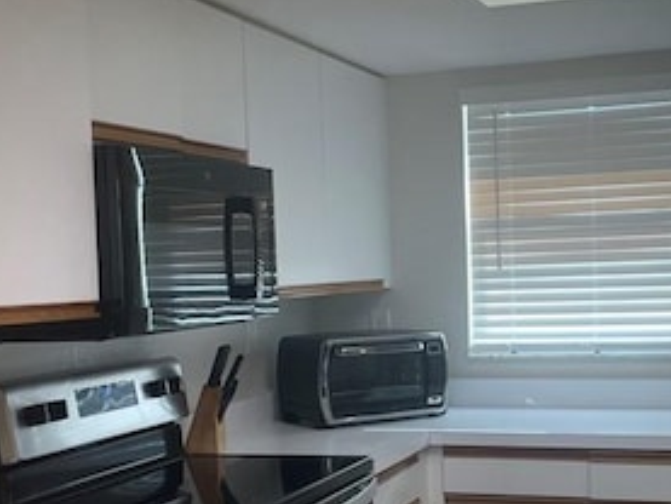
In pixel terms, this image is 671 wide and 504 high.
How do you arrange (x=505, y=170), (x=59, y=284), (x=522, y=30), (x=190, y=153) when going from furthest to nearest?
(x=505, y=170) > (x=522, y=30) > (x=190, y=153) > (x=59, y=284)

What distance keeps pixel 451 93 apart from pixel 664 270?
3.21ft

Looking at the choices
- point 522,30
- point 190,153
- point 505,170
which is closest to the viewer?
point 190,153

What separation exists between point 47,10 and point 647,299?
2254 mm

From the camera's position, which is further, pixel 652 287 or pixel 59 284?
pixel 652 287

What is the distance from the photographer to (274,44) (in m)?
3.05

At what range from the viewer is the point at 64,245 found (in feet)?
6.95

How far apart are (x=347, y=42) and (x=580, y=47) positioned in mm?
767

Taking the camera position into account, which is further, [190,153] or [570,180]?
[570,180]

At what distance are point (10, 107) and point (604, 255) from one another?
2238mm

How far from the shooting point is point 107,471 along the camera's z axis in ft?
8.47

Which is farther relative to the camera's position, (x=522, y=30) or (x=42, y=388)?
(x=522, y=30)

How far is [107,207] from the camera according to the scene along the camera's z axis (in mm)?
2213

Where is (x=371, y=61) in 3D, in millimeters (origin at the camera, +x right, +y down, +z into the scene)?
(125, -628, 3612)

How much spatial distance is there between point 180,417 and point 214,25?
103 cm

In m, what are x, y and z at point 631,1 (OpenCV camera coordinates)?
(0.78, -0.66, 2.83)

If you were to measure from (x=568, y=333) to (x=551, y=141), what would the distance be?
668mm

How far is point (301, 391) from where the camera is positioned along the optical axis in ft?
11.2

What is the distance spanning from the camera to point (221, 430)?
120 inches

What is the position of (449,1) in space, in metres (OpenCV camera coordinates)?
(0.30, -0.64, 2.80)

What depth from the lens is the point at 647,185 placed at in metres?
3.57

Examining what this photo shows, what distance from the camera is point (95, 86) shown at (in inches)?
89.2

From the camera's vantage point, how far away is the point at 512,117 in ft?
12.4
